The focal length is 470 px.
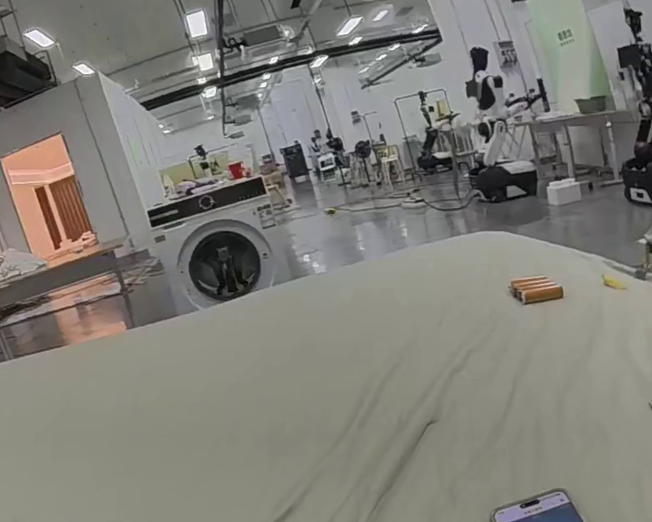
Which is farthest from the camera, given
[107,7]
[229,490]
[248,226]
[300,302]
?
[107,7]

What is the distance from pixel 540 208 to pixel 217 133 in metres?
6.042

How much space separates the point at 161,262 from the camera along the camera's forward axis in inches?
88.36

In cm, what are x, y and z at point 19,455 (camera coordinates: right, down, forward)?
(-44.9, 29.6, 56.5)

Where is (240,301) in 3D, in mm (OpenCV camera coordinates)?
(-215, 103, 1185)

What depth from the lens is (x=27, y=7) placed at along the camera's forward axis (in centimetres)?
674.6

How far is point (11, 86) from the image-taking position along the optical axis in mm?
5435

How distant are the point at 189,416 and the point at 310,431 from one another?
0.648 feet

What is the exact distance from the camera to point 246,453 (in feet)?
1.709

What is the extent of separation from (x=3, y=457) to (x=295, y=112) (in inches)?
338.00

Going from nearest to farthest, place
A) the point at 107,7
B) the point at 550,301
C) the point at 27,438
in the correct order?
the point at 27,438 < the point at 550,301 < the point at 107,7

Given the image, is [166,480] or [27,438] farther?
[27,438]

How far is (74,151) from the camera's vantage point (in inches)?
253.22

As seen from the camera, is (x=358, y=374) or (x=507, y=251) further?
(x=507, y=251)

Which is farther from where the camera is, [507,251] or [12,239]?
[12,239]

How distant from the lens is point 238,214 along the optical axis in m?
2.236

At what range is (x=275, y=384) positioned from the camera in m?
0.688

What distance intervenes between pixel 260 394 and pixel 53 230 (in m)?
7.438

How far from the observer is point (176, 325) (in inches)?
43.38

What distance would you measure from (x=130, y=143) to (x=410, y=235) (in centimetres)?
484.6

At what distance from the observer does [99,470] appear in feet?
1.677

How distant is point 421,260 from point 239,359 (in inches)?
22.39

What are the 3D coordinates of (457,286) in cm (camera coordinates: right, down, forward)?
(26.5, 4.4, 94.8)
